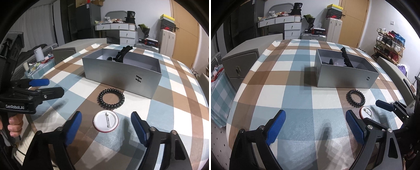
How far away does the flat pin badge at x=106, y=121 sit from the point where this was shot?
4.9 inches
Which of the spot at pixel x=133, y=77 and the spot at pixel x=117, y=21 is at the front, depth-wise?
The spot at pixel x=133, y=77
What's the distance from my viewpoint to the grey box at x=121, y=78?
6.5 inches
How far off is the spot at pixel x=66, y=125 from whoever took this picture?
2.9 inches
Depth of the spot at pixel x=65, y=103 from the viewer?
6.3 inches
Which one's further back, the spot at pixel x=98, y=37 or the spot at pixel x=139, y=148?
The spot at pixel x=98, y=37
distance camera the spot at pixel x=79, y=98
6.7 inches
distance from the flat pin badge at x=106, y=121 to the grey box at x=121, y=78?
3.6 inches
